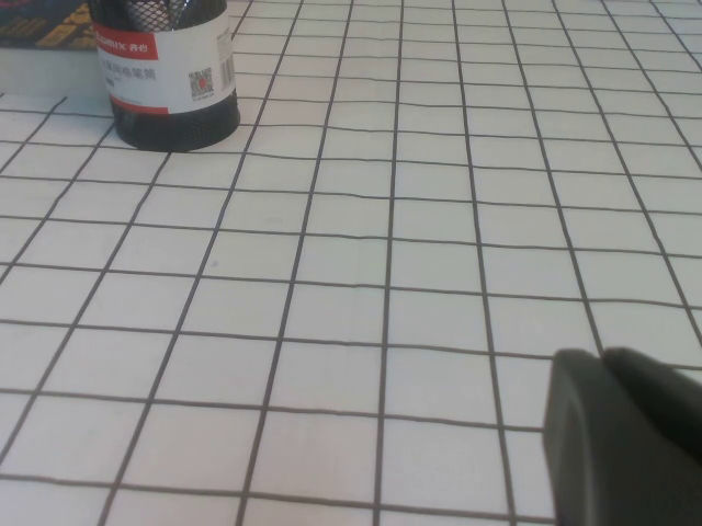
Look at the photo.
Let me check the distance from the spot at column 202, row 334 to the spot at column 45, row 368. (Unit: millimeters) A rough figure will do.
It comes to 67 mm.

Let me check the distance from the spot at column 145, row 138 to the spot at column 206, row 226. (Unit: millimeters) A rough figure will do.
It comes to 95 mm.

Let me check the distance from the spot at column 386, row 358 to the spot at column 301, row 60. (Unit: millimeters) A rough figure will do.
It comes to 321 mm.

Check whether the distance from the camera to the spot at column 45, row 368 exceeds 630 mm.
No

What distance is the spot at column 206, row 226 from the camera at in millimeters? A rough figure will do.
It's roughly 367 mm from the lens.

Find the depth of the spot at column 301, row 60. (Unit: millimeters) A rough figure will do.
Somewhere near 532 mm.

